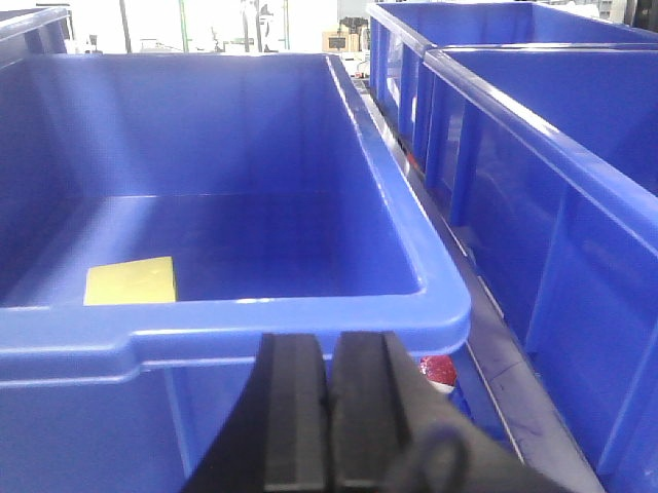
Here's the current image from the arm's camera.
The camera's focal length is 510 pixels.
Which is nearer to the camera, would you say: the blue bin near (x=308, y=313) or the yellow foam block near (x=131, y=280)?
the blue bin
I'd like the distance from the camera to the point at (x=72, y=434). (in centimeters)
19.8 centimeters
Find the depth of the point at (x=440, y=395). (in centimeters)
8.8 centimeters
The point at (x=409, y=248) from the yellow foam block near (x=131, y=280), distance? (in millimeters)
246 millimeters
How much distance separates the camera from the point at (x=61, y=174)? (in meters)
0.583 meters
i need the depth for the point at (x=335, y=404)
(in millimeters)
86 millimeters
